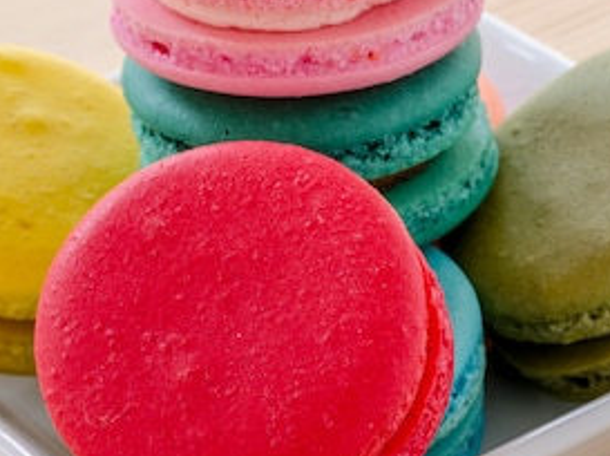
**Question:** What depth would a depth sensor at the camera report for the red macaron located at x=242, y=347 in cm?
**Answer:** 33.0

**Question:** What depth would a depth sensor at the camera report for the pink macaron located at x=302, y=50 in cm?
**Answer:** 34.8

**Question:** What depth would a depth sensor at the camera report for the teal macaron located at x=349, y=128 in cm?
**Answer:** 35.5

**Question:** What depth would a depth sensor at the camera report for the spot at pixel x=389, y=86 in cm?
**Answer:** 35.8

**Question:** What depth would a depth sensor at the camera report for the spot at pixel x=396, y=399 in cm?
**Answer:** 32.9

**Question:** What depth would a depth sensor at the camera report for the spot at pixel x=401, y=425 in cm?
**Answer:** 33.3

